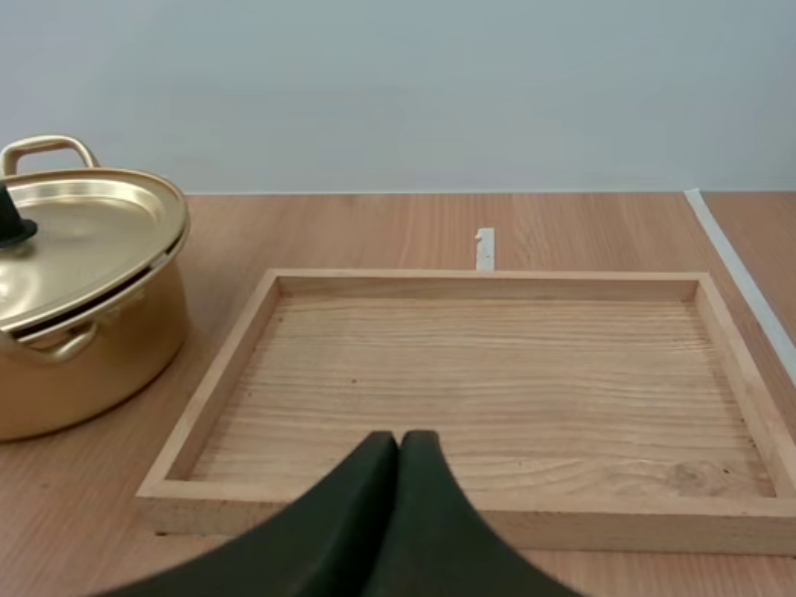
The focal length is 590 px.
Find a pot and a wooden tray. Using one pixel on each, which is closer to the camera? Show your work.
Pot: at (69, 338), depth ~ 25.2 cm
Wooden tray: at (480, 384), depth ~ 29.3 cm
Depths: 25.2 < 29.3
Closer to the camera: pot
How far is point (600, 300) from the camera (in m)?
0.344
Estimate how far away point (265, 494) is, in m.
0.227
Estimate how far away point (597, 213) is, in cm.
44.7
